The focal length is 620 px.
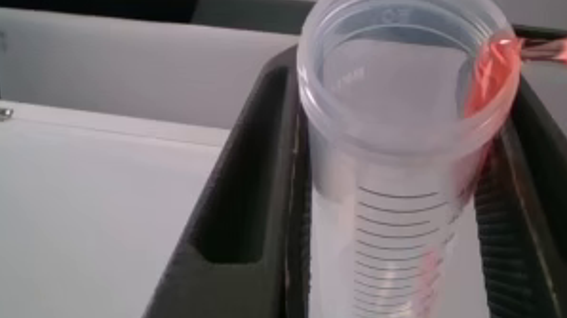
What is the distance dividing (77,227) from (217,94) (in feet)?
1.18

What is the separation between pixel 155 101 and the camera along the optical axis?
126.7cm

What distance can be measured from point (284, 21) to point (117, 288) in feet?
2.81

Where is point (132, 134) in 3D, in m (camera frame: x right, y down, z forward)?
(-0.231, -0.040, 0.967)

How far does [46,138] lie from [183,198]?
0.24 metres

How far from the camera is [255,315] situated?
74 millimetres

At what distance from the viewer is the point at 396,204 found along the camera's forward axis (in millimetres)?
103

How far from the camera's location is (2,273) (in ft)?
3.73

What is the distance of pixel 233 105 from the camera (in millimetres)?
1221

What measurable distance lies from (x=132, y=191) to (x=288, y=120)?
0.93 metres

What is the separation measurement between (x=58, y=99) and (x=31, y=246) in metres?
0.36

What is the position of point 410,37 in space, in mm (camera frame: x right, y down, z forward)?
(22, -21, 104)

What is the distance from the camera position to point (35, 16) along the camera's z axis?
4.162ft

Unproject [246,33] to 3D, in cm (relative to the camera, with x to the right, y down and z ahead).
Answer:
(-6.9, -24.1, 116.8)

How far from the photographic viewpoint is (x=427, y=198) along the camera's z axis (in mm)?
102

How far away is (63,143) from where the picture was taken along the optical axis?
39.17 inches

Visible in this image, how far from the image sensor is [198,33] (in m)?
1.19
